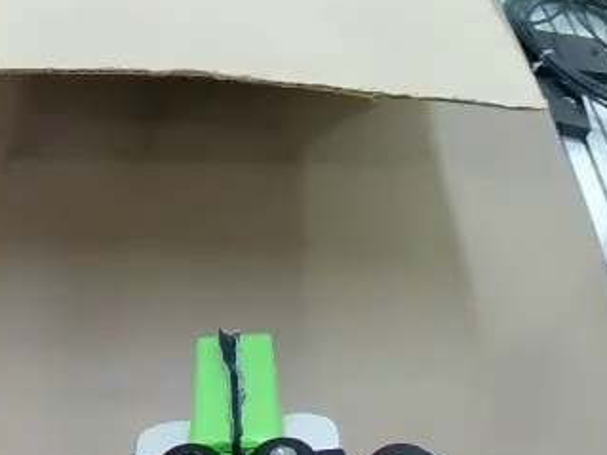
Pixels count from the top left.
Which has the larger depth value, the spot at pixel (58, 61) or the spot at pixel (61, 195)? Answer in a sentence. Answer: Between the spot at pixel (58, 61) and the spot at pixel (61, 195), the more distant from the lens is the spot at pixel (61, 195).
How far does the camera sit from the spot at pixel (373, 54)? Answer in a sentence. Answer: From where the picture was taken, the spot at pixel (373, 54) is about 251 mm away.
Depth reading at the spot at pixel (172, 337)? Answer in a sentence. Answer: The spot at pixel (172, 337) is at a depth of 292 mm.
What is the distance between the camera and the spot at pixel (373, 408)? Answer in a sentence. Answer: The spot at pixel (373, 408) sits 290 mm from the camera.
